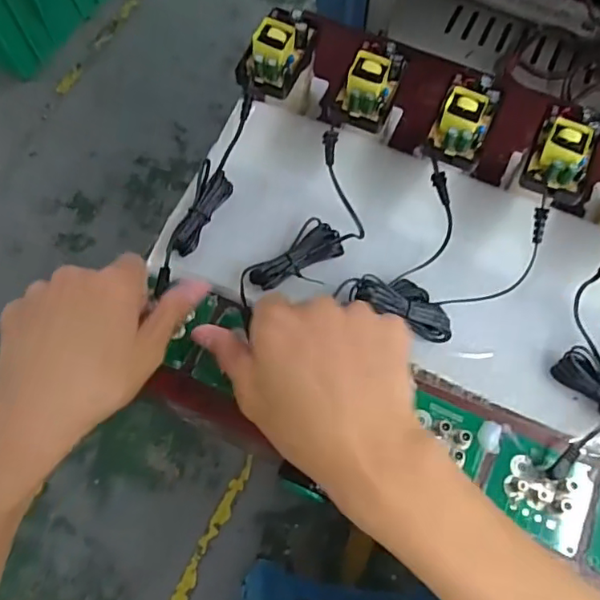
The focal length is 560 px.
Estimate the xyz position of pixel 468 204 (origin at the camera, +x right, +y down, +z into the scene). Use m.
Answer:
(0.141, -0.079, 0.463)

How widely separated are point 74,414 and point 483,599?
0.745 ft

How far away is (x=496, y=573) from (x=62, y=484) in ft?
3.370

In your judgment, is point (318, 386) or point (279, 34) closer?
point (318, 386)

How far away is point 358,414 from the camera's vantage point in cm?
28.6

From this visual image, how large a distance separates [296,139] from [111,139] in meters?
1.392

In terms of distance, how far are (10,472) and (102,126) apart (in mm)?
1572

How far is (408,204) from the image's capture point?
1.535 feet

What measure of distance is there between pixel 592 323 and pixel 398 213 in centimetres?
17.2

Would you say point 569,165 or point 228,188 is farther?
point 228,188

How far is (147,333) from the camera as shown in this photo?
0.351 metres

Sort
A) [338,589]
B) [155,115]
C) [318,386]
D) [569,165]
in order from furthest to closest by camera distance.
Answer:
[155,115]
[338,589]
[569,165]
[318,386]

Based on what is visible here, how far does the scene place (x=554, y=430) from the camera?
0.400 m

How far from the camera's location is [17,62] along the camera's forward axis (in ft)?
4.858

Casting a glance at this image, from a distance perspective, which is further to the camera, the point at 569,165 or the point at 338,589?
the point at 338,589

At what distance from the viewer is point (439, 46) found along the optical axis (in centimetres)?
62.3

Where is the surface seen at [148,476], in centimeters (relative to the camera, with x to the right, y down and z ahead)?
(-30.1, 35.1, 110.7)

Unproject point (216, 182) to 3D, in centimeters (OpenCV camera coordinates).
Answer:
(-6.6, -9.3, 44.1)

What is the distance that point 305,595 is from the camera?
3.374 feet

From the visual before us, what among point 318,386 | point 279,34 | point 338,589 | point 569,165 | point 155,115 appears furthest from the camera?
point 155,115

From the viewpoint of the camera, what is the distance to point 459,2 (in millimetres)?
649

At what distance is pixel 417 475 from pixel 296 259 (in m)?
0.196

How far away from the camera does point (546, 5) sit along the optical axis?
0.597 m
